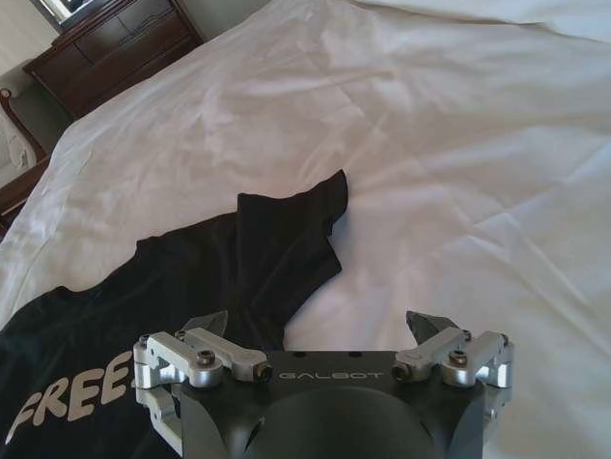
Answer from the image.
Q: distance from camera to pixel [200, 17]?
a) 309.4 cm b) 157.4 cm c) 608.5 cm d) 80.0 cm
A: a
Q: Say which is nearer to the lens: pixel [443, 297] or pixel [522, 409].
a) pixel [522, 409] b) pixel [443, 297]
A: a
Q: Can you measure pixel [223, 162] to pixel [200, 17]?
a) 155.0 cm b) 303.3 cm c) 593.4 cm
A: b
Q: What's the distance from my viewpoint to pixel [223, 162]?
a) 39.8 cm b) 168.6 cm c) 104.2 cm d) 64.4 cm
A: d
